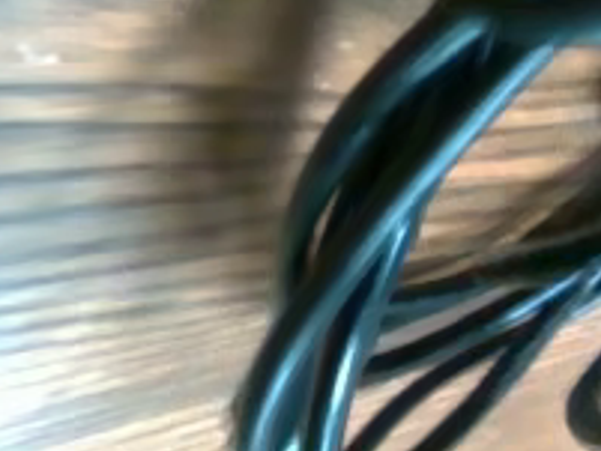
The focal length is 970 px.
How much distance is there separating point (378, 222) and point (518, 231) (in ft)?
0.24

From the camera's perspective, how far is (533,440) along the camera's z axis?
266 mm

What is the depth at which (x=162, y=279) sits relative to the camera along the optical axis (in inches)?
5.09

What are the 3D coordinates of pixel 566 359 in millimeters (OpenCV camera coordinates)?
(63, 32, 235)

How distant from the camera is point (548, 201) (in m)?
0.17

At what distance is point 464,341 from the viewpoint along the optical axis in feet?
0.55

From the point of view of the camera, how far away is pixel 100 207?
114 mm

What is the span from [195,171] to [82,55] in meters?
0.03

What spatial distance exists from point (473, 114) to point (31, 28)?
0.05 metres

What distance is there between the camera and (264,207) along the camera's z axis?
0.429ft

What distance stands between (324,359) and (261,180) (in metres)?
0.03

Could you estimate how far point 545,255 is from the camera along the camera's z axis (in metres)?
0.15

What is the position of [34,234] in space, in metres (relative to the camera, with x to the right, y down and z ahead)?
(-0.031, 0.001, 0.111)

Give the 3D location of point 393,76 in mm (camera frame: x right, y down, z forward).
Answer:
(10, -16, 104)

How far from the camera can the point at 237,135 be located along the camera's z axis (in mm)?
118

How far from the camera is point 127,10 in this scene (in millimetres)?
96
